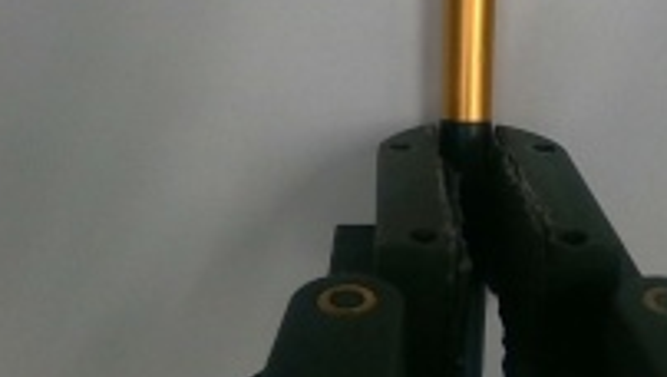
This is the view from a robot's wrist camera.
viewer distance to the spot at (348, 186) (centimeters) = 11.3
the spot at (179, 61) camera distance (centimeters) = 11.0
dist the spot at (18, 44) to the spot at (209, 100) (centimeters) = 2.9
distance from camera to the spot at (559, 137) (centimeters) = 11.0
3D distance between the spot at (341, 100) and the spot at (559, 137) (centimeters) = 3.5
